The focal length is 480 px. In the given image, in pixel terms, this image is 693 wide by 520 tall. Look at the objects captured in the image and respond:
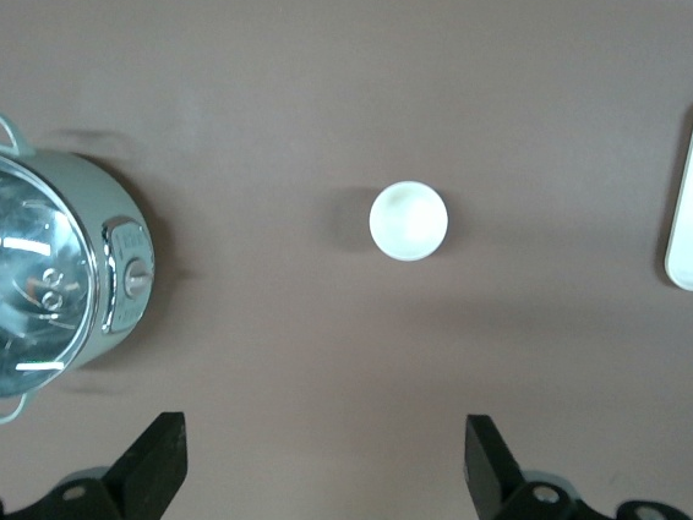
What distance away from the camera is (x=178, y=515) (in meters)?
0.629

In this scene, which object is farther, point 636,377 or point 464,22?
point 636,377

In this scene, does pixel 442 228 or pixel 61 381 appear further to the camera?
pixel 61 381

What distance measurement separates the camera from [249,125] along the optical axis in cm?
54.7

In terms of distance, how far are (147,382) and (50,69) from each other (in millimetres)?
389

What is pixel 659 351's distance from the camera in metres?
0.563

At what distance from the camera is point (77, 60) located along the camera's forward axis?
1.787 feet

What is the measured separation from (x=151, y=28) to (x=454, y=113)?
35.6cm

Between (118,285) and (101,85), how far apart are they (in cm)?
24.7

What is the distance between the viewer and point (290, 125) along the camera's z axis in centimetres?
54.5

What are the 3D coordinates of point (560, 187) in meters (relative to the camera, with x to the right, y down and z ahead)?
(0.246, -0.083, 0.540)

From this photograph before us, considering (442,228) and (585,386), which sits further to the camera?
(585,386)

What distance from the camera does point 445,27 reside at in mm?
520

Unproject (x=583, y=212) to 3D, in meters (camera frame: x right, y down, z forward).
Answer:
(0.275, -0.055, 0.543)

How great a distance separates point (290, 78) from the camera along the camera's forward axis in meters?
0.536

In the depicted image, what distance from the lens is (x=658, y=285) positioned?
1.807ft

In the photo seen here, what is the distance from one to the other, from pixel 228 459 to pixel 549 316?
442mm

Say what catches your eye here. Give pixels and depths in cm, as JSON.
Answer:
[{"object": "pot", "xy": [104, 268], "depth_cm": 45.5}]
